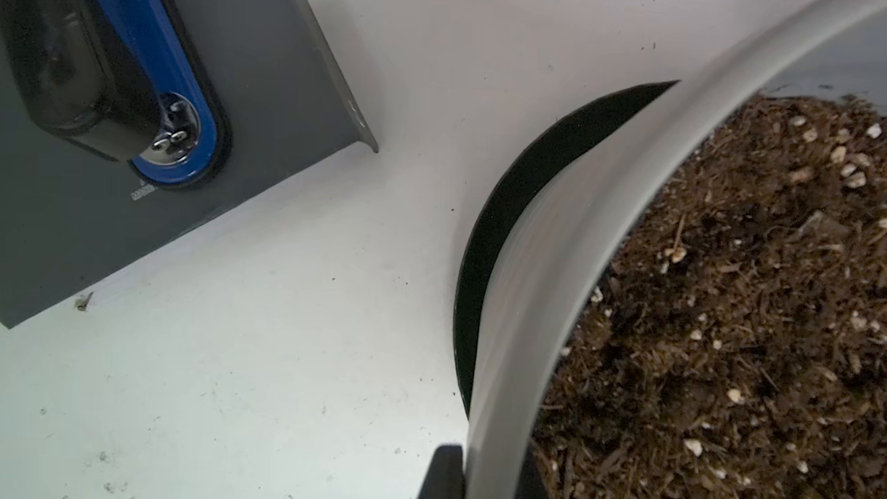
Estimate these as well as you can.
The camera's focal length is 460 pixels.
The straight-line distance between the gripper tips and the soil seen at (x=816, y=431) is 10.0 cm.
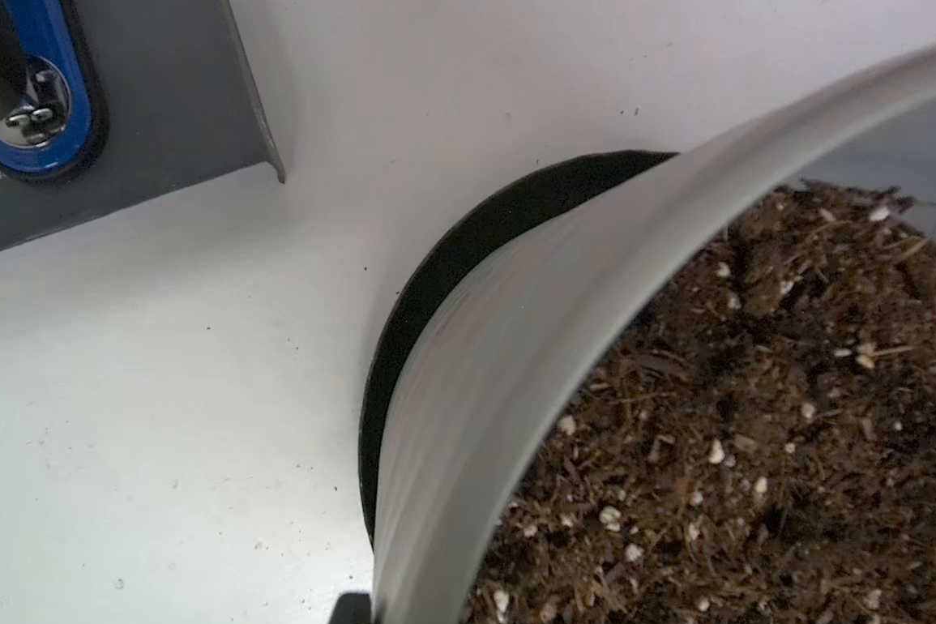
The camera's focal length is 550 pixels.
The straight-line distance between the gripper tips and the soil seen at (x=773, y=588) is 11.0 cm.
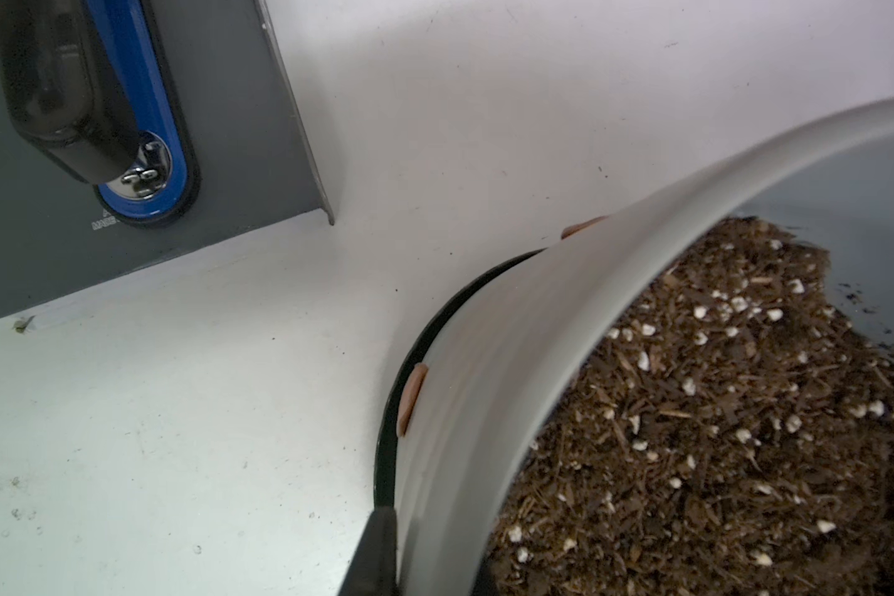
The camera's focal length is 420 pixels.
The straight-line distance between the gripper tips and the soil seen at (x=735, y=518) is 10.2 cm.
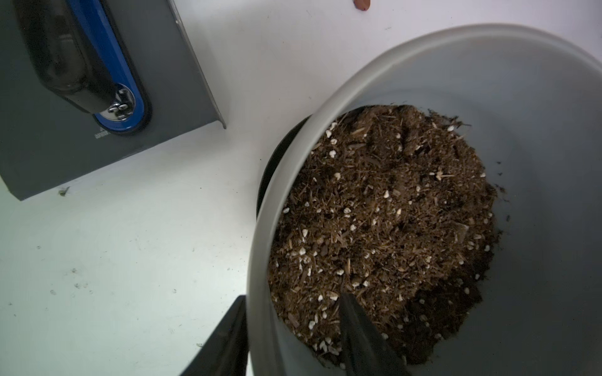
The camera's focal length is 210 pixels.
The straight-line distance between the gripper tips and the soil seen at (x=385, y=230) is 9.1 cm.
